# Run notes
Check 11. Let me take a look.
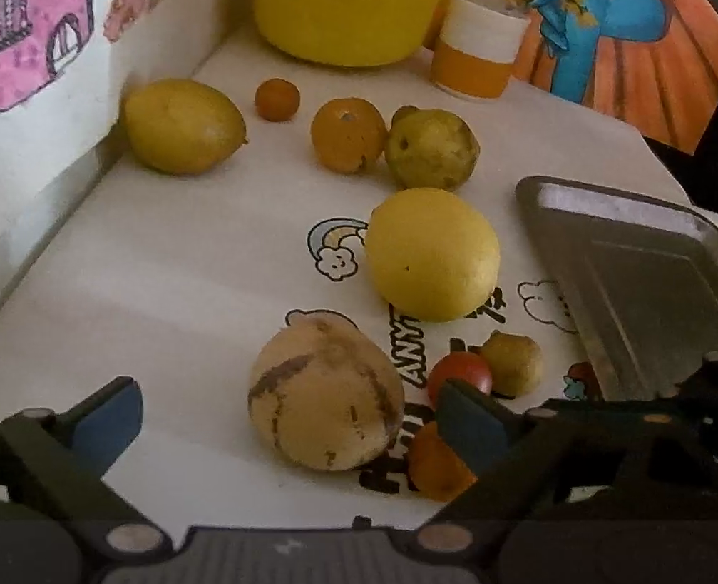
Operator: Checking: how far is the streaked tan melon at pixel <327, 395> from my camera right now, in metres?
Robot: 0.147 m
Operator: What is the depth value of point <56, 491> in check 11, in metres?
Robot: 0.064 m
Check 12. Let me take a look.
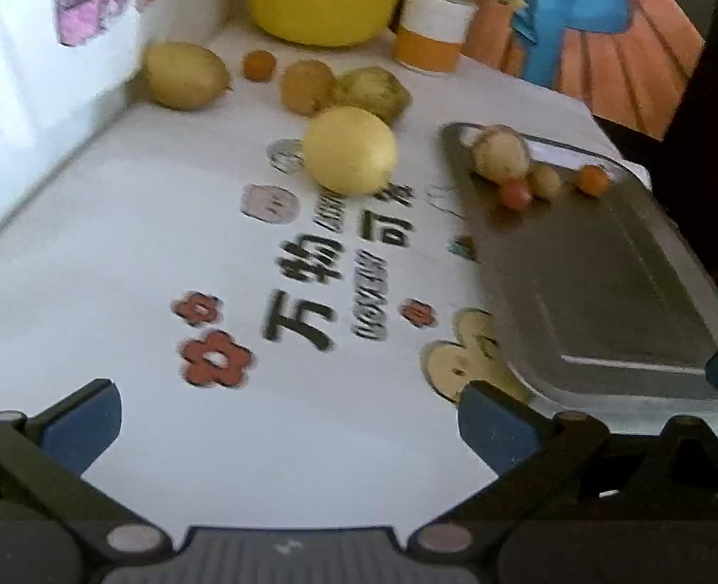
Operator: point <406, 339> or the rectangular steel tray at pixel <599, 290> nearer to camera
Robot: point <406, 339>
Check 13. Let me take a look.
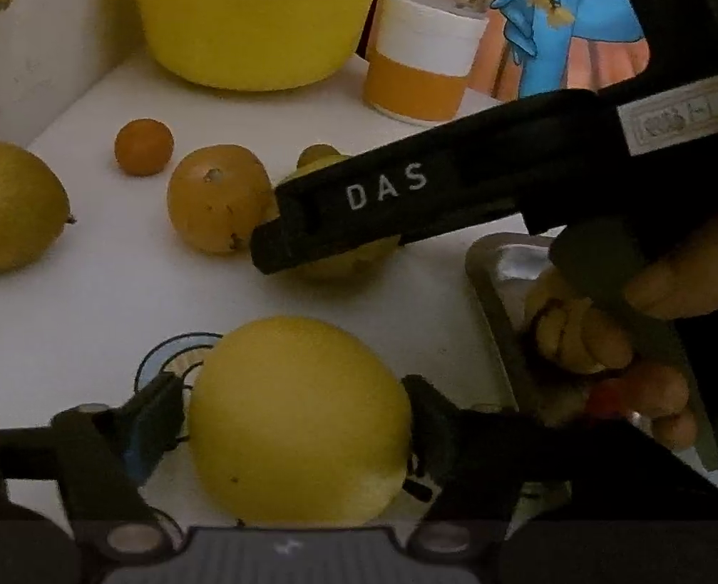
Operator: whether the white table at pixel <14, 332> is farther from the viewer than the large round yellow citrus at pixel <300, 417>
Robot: yes
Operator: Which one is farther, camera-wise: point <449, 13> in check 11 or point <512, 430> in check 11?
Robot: point <449, 13> in check 11
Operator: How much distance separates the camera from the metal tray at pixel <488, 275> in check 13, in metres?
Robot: 0.238 m
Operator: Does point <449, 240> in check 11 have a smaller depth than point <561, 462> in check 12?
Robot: no
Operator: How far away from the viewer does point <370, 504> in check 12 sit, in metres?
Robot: 0.182 m
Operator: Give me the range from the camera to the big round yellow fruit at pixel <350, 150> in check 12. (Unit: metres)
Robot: 0.298 m
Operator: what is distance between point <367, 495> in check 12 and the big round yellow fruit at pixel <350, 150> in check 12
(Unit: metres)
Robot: 0.193 m
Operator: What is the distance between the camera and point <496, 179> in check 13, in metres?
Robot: 0.116 m
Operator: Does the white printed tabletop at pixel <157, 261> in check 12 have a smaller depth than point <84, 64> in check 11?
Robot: no
